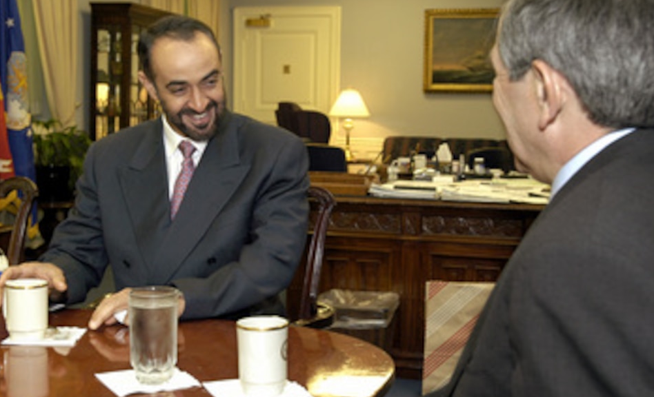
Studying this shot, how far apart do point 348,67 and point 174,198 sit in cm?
827

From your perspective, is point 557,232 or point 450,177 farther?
point 450,177

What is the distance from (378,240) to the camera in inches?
163

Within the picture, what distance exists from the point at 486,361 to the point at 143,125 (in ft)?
5.42

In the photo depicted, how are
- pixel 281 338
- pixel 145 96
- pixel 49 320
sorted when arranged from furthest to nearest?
pixel 145 96, pixel 49 320, pixel 281 338

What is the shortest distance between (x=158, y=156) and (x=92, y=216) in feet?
0.79

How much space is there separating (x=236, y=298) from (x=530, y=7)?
116cm

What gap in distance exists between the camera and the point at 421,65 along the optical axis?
10.1m

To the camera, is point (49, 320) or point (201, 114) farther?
point (201, 114)

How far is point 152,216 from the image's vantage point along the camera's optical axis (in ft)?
7.17

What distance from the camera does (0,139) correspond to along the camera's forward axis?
17.0 ft

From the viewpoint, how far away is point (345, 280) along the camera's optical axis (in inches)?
167

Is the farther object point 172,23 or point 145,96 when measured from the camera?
point 145,96

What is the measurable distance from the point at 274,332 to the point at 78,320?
0.69 meters

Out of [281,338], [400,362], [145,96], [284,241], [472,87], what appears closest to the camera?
[281,338]

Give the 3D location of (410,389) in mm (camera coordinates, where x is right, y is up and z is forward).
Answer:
(398, -910, 3975)

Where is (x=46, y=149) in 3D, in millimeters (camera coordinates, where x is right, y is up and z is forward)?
(-1981, 348, 5882)

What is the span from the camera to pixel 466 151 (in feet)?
30.7

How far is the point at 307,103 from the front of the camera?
1040cm

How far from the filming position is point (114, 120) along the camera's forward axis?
7.04 meters

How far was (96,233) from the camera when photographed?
2238mm

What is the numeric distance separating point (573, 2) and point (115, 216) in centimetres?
152

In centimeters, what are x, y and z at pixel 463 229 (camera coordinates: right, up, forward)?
(66, -15, 405)
